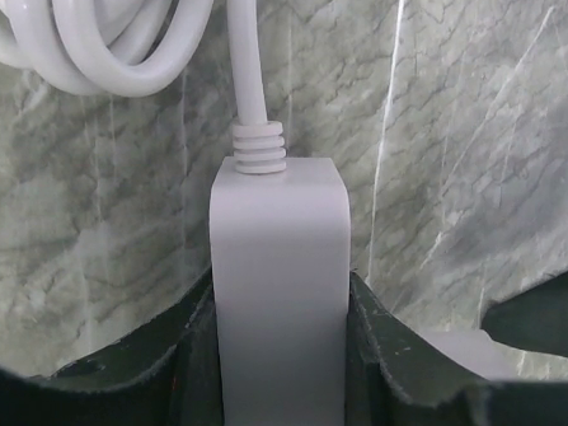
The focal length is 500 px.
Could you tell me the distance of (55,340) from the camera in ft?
0.468

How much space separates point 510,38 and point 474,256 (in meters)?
0.097

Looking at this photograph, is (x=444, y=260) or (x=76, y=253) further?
(x=444, y=260)

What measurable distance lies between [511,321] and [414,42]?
0.366 feet

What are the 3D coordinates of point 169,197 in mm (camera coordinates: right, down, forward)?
(-33, -4, 147)

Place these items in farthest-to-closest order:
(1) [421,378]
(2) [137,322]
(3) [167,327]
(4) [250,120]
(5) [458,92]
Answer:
(5) [458,92] → (2) [137,322] → (4) [250,120] → (3) [167,327] → (1) [421,378]

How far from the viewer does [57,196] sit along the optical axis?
13.2 cm

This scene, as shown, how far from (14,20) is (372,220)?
132 mm

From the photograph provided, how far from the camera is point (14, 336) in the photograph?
13.7 centimetres

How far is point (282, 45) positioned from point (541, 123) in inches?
5.57

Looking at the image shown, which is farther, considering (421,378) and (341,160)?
(341,160)

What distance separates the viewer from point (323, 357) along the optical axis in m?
0.119

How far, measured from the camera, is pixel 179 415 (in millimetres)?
80

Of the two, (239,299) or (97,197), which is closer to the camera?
(239,299)

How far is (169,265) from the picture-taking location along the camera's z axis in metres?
0.153

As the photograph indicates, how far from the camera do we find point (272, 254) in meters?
0.109

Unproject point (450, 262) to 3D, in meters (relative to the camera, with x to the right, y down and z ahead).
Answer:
(0.075, 0.022, 0.221)

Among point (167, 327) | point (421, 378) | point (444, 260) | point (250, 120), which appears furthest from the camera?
point (444, 260)

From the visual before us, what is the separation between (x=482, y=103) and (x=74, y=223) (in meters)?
0.159

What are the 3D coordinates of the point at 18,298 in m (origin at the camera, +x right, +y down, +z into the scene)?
(-0.070, 0.023, 0.135)

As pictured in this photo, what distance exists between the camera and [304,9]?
149mm

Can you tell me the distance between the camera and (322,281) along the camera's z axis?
0.112m

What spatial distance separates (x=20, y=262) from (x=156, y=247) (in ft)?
0.116
